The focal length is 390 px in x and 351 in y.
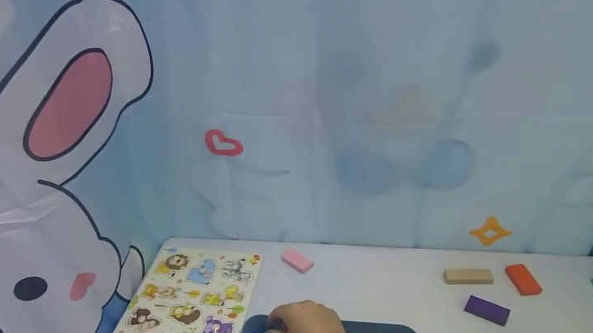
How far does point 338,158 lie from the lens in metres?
0.661

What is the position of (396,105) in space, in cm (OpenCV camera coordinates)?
(14.0, -9.5, 58.6)

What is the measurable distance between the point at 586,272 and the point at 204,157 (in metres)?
0.692

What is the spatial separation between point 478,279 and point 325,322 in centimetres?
31.3

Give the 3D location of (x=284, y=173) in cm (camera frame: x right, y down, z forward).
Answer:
(-2.2, 1.4, 69.5)

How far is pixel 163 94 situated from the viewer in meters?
0.608

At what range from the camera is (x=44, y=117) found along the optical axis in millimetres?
478

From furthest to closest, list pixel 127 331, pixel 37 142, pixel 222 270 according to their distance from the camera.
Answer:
1. pixel 222 270
2. pixel 127 331
3. pixel 37 142

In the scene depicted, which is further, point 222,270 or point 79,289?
point 222,270

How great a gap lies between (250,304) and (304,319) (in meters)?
0.184

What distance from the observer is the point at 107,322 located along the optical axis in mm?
631

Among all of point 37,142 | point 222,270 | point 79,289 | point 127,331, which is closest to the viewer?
point 37,142

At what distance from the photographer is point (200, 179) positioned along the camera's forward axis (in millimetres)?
729

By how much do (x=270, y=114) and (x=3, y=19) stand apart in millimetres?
351

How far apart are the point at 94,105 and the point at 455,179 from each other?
56.1cm

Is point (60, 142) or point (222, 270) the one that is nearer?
point (60, 142)

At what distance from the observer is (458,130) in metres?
0.594

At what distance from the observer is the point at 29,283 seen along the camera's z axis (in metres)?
0.494

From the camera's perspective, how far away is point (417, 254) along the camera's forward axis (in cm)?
76.1

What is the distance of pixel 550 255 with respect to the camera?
0.717 metres

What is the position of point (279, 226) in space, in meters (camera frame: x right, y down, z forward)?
(-0.034, 0.134, 0.779)

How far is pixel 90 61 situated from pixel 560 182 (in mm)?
694

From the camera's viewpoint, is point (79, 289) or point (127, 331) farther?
point (127, 331)
